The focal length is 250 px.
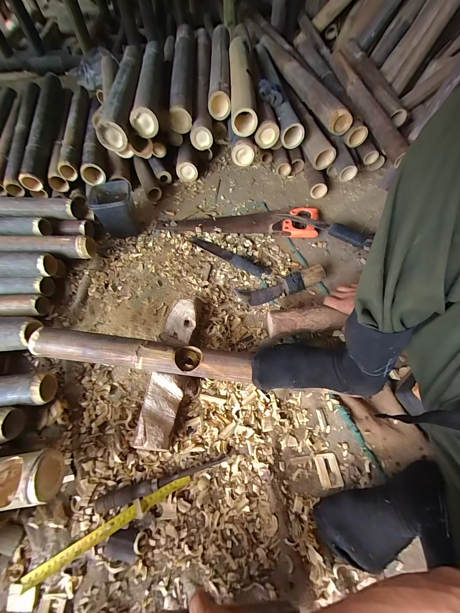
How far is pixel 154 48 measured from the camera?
2.943 ft

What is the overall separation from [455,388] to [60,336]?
2.079 ft

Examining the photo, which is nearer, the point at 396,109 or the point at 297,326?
the point at 297,326

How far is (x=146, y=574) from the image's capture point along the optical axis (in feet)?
1.331

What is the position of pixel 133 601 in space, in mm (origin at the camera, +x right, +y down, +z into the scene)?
(-153, 467, 392)

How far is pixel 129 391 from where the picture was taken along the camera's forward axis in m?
0.548

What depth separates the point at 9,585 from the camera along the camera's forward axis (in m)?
0.400

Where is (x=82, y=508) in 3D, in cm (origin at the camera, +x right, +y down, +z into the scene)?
(-26.6, 36.3, 44.6)

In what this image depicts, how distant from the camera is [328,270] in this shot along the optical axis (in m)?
0.697

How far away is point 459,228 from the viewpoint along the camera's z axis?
19.4cm

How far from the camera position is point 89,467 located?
1.556ft

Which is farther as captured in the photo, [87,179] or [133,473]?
[87,179]

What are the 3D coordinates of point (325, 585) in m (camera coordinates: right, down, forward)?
(0.151, 0.444, 0.393)

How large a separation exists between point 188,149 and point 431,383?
3.111ft

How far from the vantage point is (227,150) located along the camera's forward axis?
96.7 cm

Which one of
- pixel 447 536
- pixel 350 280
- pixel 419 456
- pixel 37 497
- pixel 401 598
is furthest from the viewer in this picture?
pixel 350 280

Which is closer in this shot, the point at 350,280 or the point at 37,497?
the point at 37,497

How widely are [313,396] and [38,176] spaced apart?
3.219ft

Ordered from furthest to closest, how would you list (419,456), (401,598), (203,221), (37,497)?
(203,221)
(419,456)
(37,497)
(401,598)

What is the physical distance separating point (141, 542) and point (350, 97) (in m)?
1.284

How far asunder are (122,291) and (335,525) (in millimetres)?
672

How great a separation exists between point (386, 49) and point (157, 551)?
1.883 m

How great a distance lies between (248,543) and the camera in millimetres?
423
